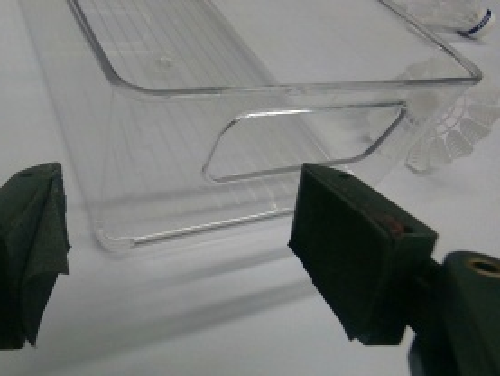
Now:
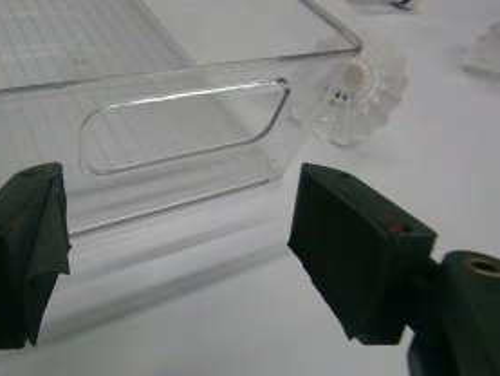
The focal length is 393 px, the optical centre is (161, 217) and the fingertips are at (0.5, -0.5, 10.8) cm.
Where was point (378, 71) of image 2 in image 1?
[461, 99]
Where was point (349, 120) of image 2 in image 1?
[425, 146]
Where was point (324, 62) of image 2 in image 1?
[444, 88]
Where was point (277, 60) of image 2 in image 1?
[403, 83]
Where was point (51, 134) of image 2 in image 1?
[190, 138]
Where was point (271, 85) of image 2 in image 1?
[388, 107]
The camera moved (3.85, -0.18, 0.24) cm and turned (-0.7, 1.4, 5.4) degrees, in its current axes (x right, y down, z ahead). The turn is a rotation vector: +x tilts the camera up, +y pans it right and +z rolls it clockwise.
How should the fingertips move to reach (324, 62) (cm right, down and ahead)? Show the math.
In image 1: (444, 88)
Lens distortion: small
Without the rotation = (444, 88) rotated by (0.7, -1.4, -5.4) degrees = (418, 60)
Shift in x = 418 − 324 = 94 px
Pixels from centre = 418 − 161 = 257 px
Depth = (focal length × move right − pixels from centre × move ahead) / shift = (393 × 3.85 − 257 × 0.24) / 94 = (1513.05 − 61.68) / 94 = 1451.37 / 94 = 15.4 cm
Right of the camera = (x − centre x) × depth / focal length = (324 − 161) × 15.4 / 393 = 6.4 cm
Down from the camera = (y − centre y) × depth / focal length = (62 − 217) × 15.4 / 393 = -6.1 cm
Offset = (right, down, depth) − fingertips = (6.4, -6.1, 15.4) − (0.5, -0.5, 10.8) = (5.9, -5.6, 4.6) cm
Would closing now pinch that exact spot? no
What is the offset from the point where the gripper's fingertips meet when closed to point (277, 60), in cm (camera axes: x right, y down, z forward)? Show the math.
In image 1: (403, 83)
Lens distortion: small
Without the rotation = (403, 83) rotated by (0.7, -1.4, -5.4) degrees = (377, 58)
Shift in x = 377 − 277 = 100 px
Pixels from centre = 377 − 161 = 216 px
Depth = (focal length × move right − pixels from centre × move ahead) / shift = (393 × 3.85 − 216 × 0.24) / 100 = (1513.05 − 51.84) / 100 = 1461.21 / 100 = 14.6 cm
Right of the camera = (x − centre x) × depth / focal length = (277 − 161) × 14.6 / 393 = 4.3 cm
Down from the camera = (y − centre y) × depth / focal length = (60 − 217) × 14.6 / 393 = -5.8 cm
Offset = (right, down, depth) − fingertips = (4.3, -5.8, 14.6) − (0.5, -0.5, 10.8) = (3.8, -5.3, 3.8) cm
Would closing now pinch that exact spot? no
